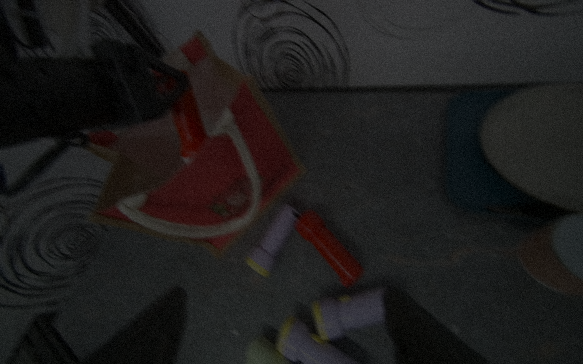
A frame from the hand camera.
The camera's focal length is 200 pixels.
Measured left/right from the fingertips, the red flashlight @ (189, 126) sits 14cm left.
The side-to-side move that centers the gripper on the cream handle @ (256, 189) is 4cm left.
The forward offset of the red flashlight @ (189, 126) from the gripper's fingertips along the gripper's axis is 23cm.
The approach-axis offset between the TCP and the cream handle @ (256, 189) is 18cm.
